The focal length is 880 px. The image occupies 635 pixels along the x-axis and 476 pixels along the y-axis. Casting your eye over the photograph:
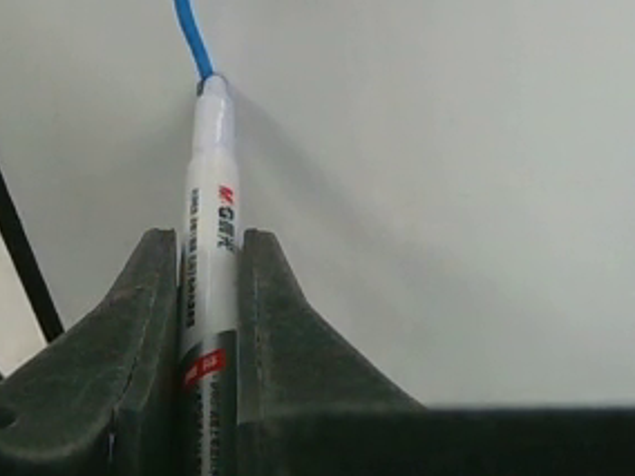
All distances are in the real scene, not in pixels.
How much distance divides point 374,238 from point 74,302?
0.080 m

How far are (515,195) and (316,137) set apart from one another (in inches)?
1.96

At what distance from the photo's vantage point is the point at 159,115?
19.7cm

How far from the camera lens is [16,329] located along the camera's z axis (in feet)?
1.079

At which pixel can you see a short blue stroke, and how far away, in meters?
(186,27), 0.184 meters

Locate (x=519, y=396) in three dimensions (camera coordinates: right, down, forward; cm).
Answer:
(5.5, 4.3, 25.3)

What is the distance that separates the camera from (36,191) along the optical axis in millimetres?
209

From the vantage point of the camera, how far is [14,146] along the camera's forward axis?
20.1 cm

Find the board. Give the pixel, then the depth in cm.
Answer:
(607,88), 19.5 cm

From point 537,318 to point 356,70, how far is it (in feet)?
0.285

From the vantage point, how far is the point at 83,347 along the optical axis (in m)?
0.094

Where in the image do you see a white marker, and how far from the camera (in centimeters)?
(209,182), 15.4 centimeters

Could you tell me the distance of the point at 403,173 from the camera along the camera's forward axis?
0.208 m

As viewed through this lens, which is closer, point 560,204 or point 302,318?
point 302,318

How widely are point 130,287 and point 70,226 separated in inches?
4.08

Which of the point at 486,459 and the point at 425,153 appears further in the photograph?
the point at 425,153

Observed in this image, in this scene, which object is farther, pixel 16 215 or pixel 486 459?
pixel 16 215

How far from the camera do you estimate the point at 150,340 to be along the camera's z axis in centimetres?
9.8

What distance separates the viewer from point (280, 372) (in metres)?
0.091

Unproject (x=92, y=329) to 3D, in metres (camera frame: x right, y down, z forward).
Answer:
(-0.026, 0.010, 0.100)
